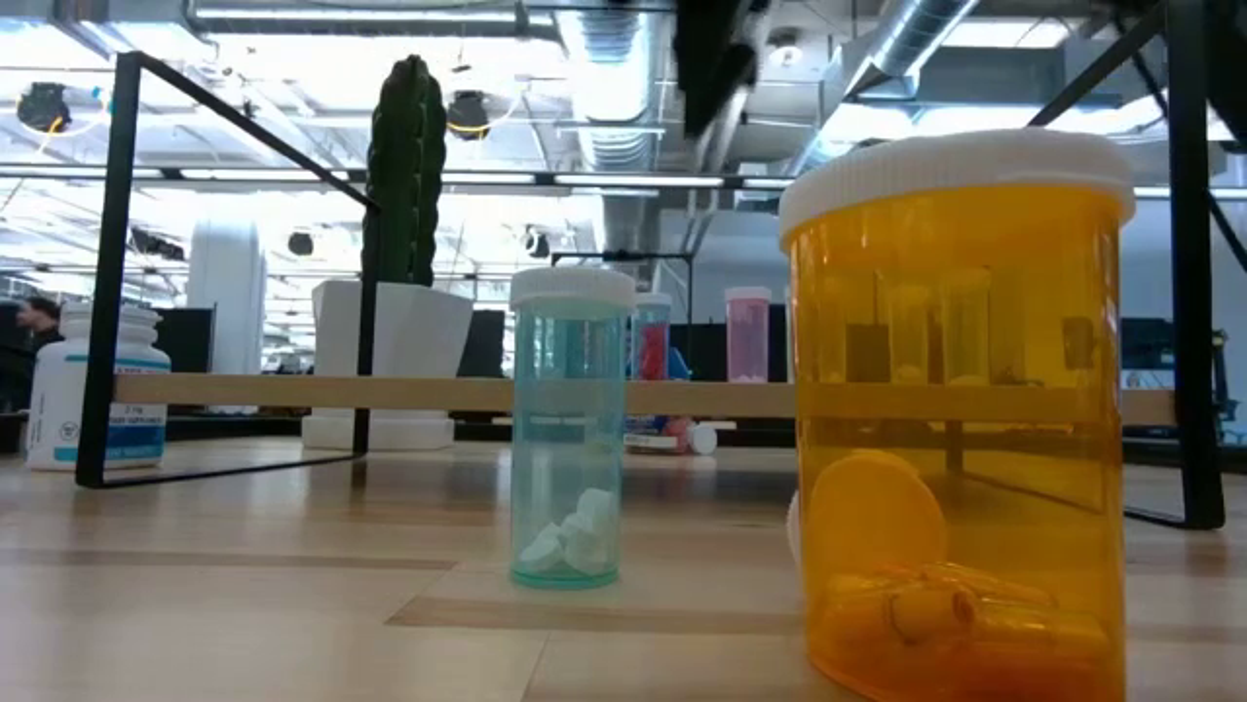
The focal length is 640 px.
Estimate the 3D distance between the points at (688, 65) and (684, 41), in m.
0.013
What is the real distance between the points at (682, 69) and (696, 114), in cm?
5.2
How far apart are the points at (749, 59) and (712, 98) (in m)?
0.038
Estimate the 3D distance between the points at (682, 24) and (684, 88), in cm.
3.4
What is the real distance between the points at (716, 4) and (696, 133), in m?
0.075
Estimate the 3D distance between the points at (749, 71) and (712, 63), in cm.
8.4
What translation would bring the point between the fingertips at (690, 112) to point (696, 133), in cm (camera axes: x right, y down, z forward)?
0.6, 0.6, 2.2
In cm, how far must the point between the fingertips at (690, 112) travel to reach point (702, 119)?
2.5
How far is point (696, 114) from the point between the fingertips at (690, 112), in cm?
2.6
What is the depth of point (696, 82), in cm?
35.6
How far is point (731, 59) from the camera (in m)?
0.415
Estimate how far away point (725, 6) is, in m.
0.347
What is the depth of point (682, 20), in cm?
35.3
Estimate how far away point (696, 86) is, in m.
0.356
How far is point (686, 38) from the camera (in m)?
0.354
